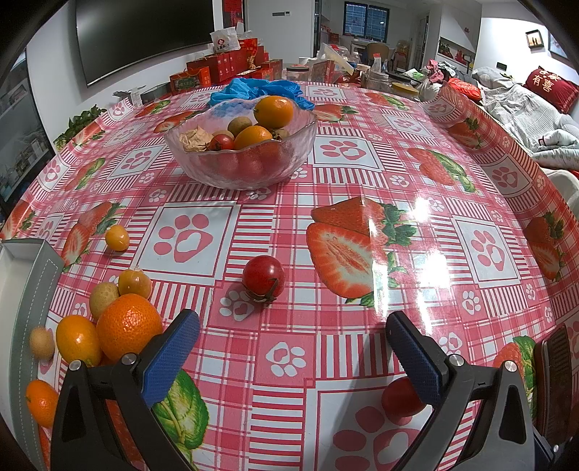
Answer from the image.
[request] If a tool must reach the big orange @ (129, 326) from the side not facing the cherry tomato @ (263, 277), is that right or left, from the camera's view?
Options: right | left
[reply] left
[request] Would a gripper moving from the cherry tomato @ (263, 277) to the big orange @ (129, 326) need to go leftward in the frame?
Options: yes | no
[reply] yes
